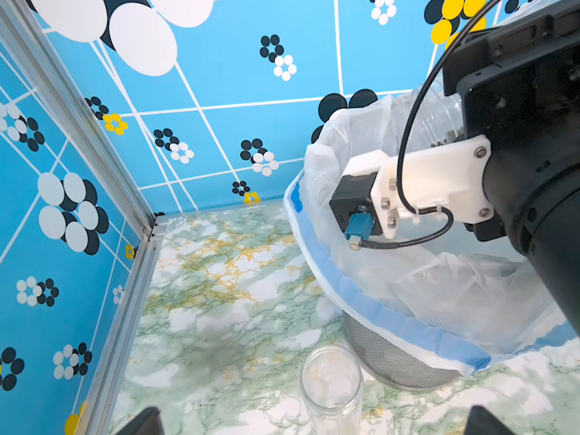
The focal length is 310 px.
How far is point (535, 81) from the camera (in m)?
0.144
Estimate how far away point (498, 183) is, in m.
0.159
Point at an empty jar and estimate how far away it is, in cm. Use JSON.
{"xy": [331, 399], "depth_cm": 24.8}
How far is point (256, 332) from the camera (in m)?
0.477
